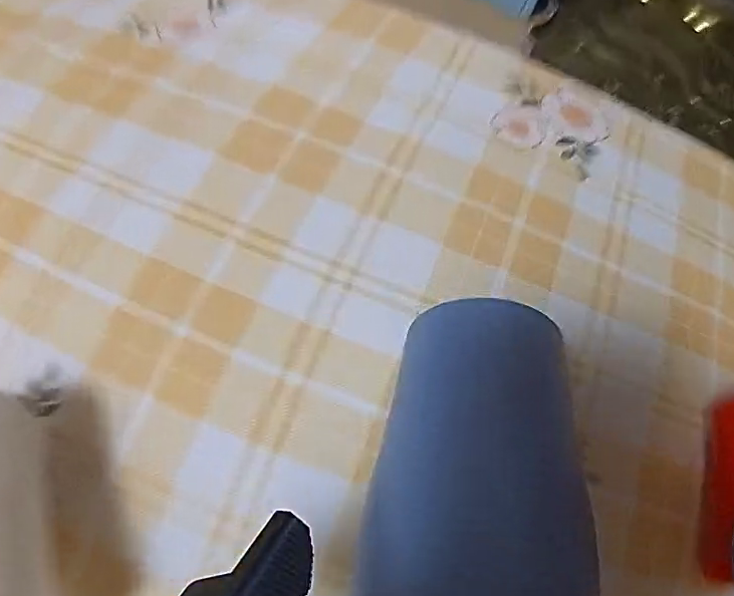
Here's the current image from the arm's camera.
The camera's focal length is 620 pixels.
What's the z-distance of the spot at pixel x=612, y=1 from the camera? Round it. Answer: Depth: 41 centimeters.
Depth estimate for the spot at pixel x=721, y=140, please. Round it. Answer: About 35 centimeters from the camera.
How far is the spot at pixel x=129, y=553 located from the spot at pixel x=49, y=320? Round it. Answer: ~9 centimeters
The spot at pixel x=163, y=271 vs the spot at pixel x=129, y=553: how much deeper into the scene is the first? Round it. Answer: Around 5 centimeters deeper.
